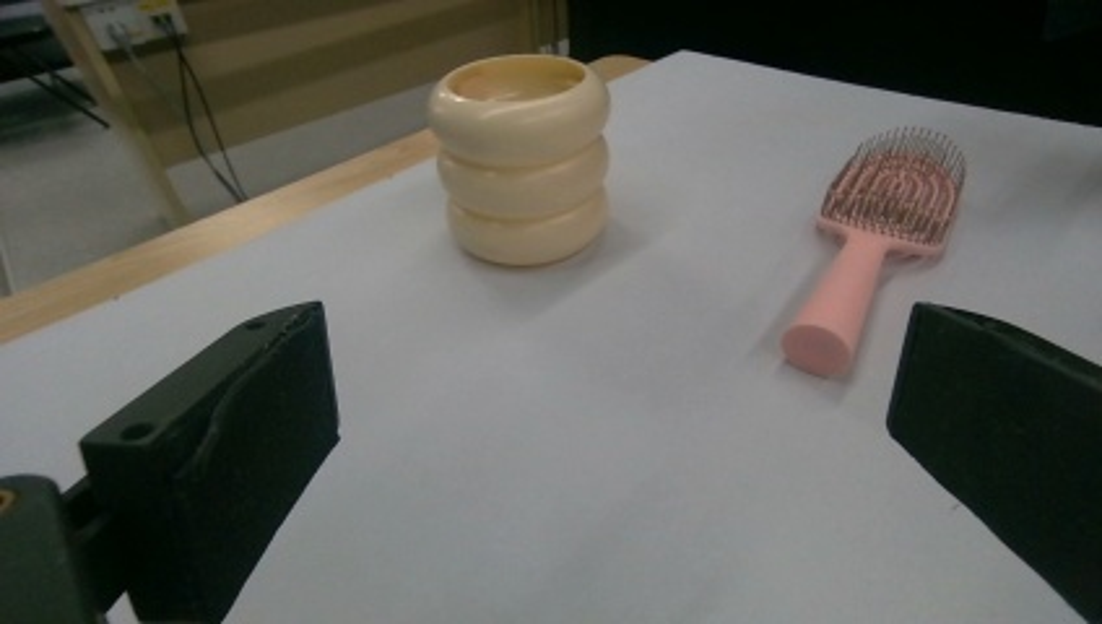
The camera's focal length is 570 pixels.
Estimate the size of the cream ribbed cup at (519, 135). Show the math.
Real span ≈ 12.9 cm
Opposite edges: (519, 55), (519, 263)
Span in pixels = 263 - 55 = 208 px
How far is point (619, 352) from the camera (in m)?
0.28
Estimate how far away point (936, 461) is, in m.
0.09
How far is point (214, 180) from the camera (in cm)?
141.6
